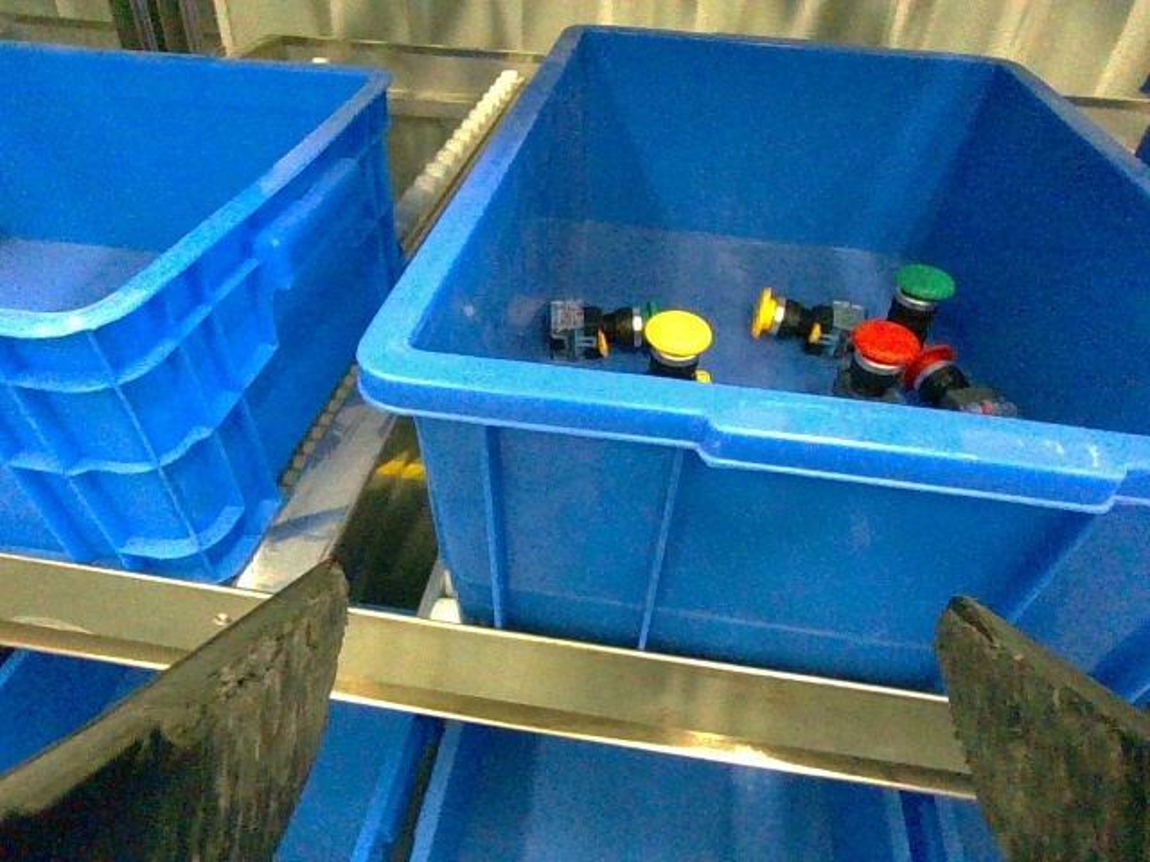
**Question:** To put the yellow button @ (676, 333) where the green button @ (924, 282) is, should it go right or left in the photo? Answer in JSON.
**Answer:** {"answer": "right"}

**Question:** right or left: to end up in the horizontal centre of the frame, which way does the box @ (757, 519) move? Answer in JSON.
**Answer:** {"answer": "left"}

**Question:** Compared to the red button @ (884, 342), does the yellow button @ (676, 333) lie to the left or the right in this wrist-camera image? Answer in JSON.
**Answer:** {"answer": "left"}

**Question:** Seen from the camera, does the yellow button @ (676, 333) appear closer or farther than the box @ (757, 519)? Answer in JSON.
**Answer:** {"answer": "farther"}

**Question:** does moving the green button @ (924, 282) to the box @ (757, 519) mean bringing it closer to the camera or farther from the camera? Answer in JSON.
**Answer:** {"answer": "closer"}

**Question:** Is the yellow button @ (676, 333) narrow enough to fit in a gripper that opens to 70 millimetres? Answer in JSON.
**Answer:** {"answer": true}

